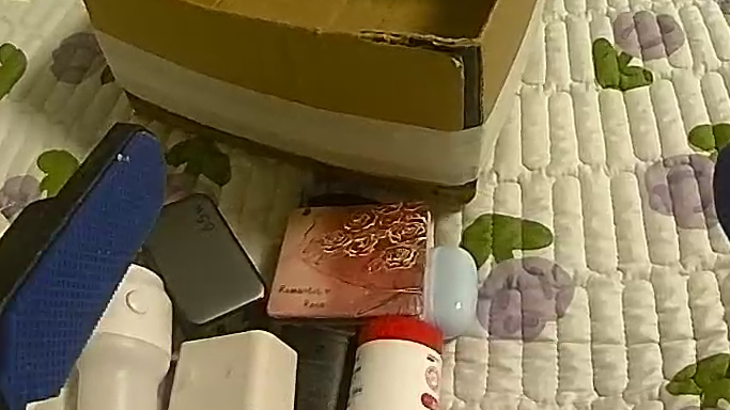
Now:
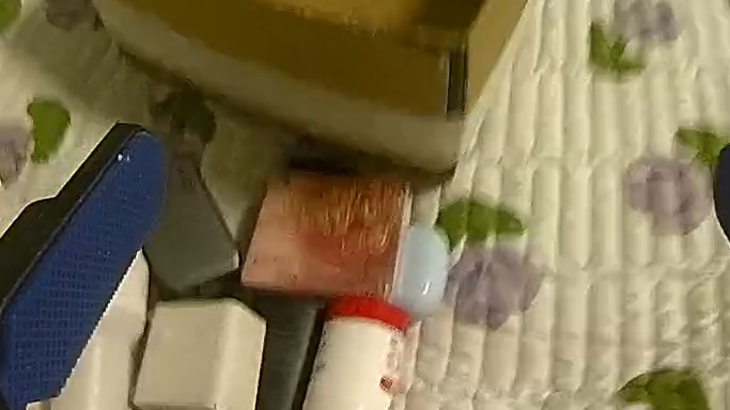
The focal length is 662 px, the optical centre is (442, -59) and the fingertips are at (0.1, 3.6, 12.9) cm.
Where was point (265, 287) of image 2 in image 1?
[293, 317]
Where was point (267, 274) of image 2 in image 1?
[294, 305]
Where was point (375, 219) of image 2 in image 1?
[400, 240]
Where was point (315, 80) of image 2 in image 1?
[328, 107]
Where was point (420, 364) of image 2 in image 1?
[458, 383]
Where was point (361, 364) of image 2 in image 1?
[399, 385]
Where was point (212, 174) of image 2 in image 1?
[230, 212]
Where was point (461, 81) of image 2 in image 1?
[476, 86]
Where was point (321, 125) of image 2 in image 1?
[336, 153]
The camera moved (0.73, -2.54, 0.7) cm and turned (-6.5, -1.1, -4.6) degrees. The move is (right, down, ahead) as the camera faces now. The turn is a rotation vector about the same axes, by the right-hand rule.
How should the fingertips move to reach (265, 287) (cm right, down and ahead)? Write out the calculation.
Match in image 1: (293, 317)
Lens distortion: significant, but it mostly cancels in the depth
Without the rotation = (293, 317) rotated by (6.5, 1.1, 4.6) degrees = (289, 210)
Disparity in y = 210 - 287 = -77 px
Pixels from centre = 210 - (-59) = 269 px
Depth = (focal length × move down - pixels from centre × move ahead) / disparity = (662 × (-2.54) - 269 × 0.7) / (-77) = (-1681.48 - 188.3) / (-77) = -1869.78 / (-77) = 24.3 cm
Right of the camera ≈ -7.4 cm
Down from the camera ≈ 14.5 cm
Offset = (right, down, depth) - fingertips = (-7.4, 14.5, 24.3) - (0.1, 3.6, 12.9) = (-7.5, 10.9, 11.4) cm
Between the fingers? no
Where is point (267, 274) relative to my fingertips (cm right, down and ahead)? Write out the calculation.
Match in image 1: (294, 305)
Lens distortion: significant, but it mostly cancels in the depth
Without the rotation = (294, 305) rotated by (6.5, 1.1, 4.6) degrees = (290, 200)
Disparity in y = 200 - 274 = -74 px
Pixels from centre = 200 - (-59) = 259 px
Depth = (focal length × move down - pixels from centre × move ahead) / disparity = (662 × (-2.54) - 259 × 0.7) / (-74) = (-1681.48 - 181.3) / (-74) = -1862.78 / (-74) = 25.2 cm
Right of the camera ≈ -7.5 cm
Down from the camera ≈ 14.4 cm
Offset = (right, down, depth) - fingertips = (-7.5, 14.4, 25.2) - (0.1, 3.6, 12.9) = (-7.6, 10.8, 12.3) cm
Between the fingers? no
